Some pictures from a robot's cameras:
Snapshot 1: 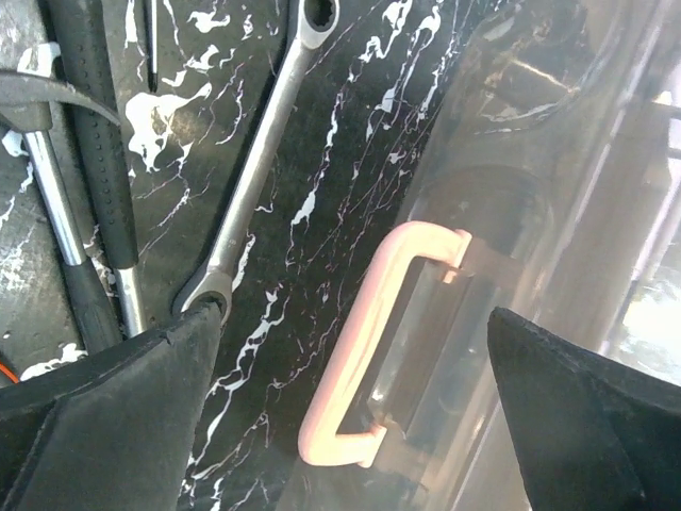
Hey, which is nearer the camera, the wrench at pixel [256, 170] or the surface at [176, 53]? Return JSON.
{"value": "surface at [176, 53]"}

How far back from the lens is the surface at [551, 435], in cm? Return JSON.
{"value_cm": 9.8}

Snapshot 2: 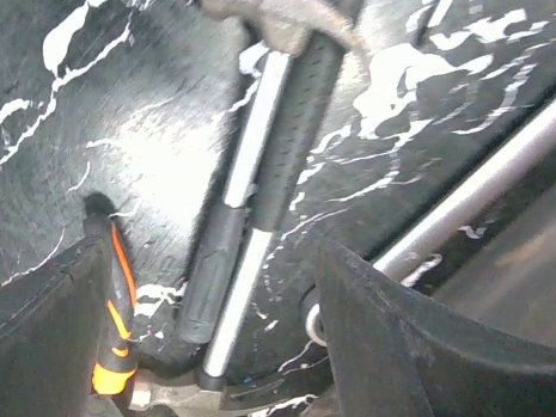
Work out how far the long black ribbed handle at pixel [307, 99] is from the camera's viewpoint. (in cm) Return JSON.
{"value_cm": 19.3}

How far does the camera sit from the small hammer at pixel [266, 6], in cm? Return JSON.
{"value_cm": 17.2}

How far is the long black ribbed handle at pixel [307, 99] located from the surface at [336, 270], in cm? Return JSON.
{"value_cm": 8.5}

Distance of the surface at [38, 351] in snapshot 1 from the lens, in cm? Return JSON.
{"value_cm": 24.0}

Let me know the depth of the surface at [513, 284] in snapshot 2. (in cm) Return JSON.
{"value_cm": 28.9}

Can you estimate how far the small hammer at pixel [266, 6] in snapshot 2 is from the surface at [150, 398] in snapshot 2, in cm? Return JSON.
{"value_cm": 19.0}

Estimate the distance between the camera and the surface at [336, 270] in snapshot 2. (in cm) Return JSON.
{"value_cm": 12.9}

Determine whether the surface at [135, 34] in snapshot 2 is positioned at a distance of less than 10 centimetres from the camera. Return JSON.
{"value": false}

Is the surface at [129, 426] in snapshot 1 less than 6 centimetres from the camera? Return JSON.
{"value": false}

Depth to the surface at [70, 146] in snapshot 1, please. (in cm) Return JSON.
{"value_cm": 22.0}

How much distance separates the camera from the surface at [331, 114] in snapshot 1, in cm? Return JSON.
{"value_cm": 32.5}

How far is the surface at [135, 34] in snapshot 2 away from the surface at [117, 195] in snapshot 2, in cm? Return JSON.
{"value_cm": 6.7}

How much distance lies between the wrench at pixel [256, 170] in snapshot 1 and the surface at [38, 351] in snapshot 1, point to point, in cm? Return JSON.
{"value_cm": 15.2}

